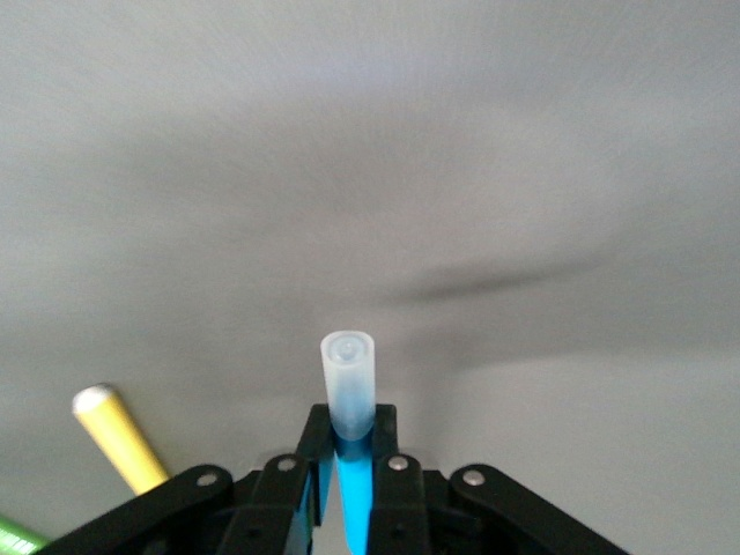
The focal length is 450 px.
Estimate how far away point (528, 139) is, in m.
0.14
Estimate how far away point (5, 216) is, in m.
0.18
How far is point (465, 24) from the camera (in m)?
0.13
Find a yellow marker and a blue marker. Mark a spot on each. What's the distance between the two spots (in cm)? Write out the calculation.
Yellow marker: pixel (98, 409), depth ≈ 23.0 cm
Blue marker: pixel (348, 352), depth ≈ 13.0 cm
Gap in the image plane ≈ 14.3 cm
Depth gap = 23.0 - 13.0 = 10.0 cm
Distance = √(gap in the image plane² + depth gap²) = √(14.3² + 10.0²) = 17.4 cm
